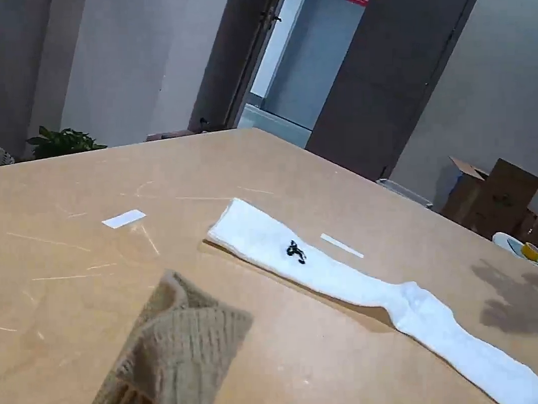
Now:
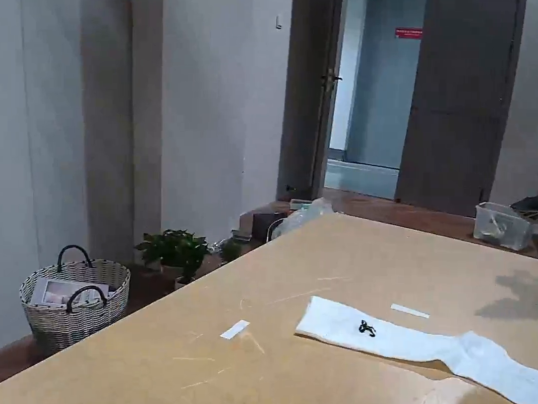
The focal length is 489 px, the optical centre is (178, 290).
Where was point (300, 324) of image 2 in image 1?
[213, 230]
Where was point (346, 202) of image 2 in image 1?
hidden
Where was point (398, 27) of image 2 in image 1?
out of view
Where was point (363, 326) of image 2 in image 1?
[291, 248]
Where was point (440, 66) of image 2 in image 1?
[378, 36]
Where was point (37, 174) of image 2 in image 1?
out of view
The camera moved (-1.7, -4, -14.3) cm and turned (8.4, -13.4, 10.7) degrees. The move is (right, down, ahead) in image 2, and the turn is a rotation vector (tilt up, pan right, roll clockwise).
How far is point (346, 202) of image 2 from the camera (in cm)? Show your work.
Same point in image 1: hidden, so can't triangulate
Estimated depth ≈ 465.8 cm
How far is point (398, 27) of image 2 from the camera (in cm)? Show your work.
Same point in image 1: out of view, so can't triangulate
Estimated depth ≈ 492.6 cm
